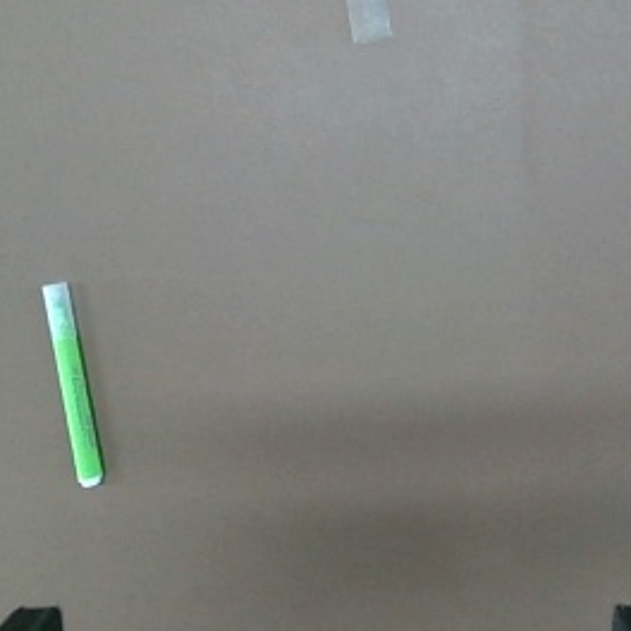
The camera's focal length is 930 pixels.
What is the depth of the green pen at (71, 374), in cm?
60.2
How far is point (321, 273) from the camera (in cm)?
58.2
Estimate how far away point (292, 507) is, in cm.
59.6
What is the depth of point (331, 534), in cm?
59.6
